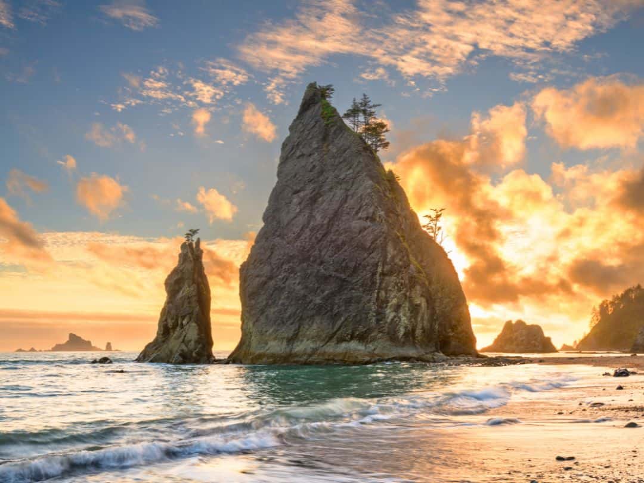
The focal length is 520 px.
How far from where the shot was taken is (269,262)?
7869 cm

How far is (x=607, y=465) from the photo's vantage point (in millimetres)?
8859

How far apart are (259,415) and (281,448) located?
17.1ft

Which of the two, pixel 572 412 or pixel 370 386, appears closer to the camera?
pixel 572 412

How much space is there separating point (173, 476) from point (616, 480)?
762 centimetres

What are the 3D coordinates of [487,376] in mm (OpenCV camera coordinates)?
(12648, 10324, 39375)

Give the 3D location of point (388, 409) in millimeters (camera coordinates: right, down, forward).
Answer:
(2585, 6527, 20031)

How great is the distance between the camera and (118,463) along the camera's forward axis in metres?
11.3

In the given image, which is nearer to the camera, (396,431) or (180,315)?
(396,431)

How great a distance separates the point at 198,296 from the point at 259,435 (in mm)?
66456

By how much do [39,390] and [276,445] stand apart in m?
22.9

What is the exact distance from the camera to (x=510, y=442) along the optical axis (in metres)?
12.2

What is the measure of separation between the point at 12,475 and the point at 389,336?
197 ft

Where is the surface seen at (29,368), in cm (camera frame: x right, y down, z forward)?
(-3687, 1605, 6494)

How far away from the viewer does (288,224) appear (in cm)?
7981

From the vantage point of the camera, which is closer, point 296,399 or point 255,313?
point 296,399

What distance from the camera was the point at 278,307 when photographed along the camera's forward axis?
74312mm

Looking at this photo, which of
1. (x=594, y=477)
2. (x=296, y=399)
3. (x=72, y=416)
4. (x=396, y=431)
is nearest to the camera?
(x=594, y=477)

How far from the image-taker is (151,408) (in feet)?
70.3

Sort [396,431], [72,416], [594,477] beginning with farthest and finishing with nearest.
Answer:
[72,416] > [396,431] > [594,477]

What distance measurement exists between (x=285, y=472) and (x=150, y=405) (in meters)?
14.9

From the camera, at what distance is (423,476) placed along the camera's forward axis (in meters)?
9.04

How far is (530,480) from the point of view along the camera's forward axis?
8148 millimetres
